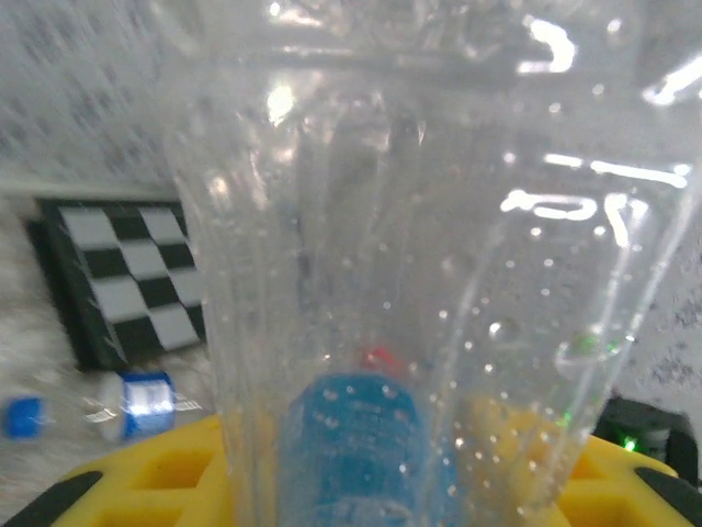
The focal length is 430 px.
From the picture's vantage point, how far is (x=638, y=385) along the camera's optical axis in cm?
61.1

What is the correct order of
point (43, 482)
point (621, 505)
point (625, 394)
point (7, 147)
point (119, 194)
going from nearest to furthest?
point (621, 505), point (43, 482), point (7, 147), point (119, 194), point (625, 394)

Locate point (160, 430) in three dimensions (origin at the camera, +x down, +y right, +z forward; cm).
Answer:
(14.6, -17.2, 37.5)

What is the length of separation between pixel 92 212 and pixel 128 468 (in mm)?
452

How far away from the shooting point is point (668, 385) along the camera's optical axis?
592 millimetres

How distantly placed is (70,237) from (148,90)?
17.1cm

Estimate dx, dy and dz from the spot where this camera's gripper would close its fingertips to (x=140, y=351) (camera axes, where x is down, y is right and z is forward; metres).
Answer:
(0.047, -0.203, 0.307)

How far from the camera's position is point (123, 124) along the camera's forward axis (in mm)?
471

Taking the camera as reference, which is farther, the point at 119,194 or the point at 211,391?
the point at 119,194

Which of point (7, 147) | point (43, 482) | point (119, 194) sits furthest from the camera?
point (119, 194)

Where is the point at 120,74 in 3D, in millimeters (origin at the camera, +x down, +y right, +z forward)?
(-185, -230, 414)

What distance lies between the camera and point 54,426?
0.356 meters

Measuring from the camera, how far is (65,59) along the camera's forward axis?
376 millimetres

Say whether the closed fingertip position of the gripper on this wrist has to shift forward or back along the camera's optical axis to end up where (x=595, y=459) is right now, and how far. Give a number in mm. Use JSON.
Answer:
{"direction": "back", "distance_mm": 29}

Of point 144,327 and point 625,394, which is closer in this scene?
point 144,327

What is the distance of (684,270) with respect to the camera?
1.894 feet

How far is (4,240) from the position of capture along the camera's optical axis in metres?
0.403

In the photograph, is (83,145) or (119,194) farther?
(119,194)

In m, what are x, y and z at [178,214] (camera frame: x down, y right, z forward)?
(-0.060, -0.216, 0.520)

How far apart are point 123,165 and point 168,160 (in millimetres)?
53

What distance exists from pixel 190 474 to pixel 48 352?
1.327 feet

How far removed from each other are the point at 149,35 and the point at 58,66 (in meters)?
0.083

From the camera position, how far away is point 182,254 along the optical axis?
0.494m

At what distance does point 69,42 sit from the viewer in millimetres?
365

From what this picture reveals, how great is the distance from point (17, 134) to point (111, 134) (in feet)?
0.278

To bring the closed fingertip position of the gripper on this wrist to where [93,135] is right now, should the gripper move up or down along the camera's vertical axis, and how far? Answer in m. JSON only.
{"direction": "up", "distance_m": 0.175}

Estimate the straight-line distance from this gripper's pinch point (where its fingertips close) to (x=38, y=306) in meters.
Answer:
0.422
